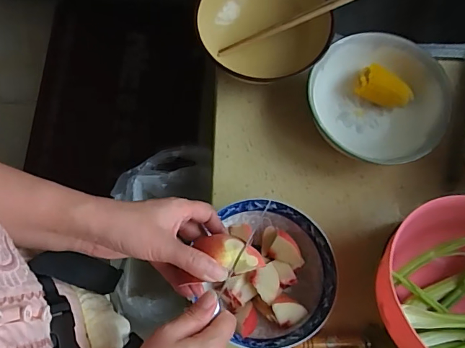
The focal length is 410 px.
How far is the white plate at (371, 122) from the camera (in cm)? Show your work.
Edge pixels: (306, 98), (452, 98)
Real size: about 19.9 cm
Size in pixels = 452 - 306 = 146 px
Depth = focal length * real size / size in pixels = 410 * 19.9 / 146 = 55.9 cm
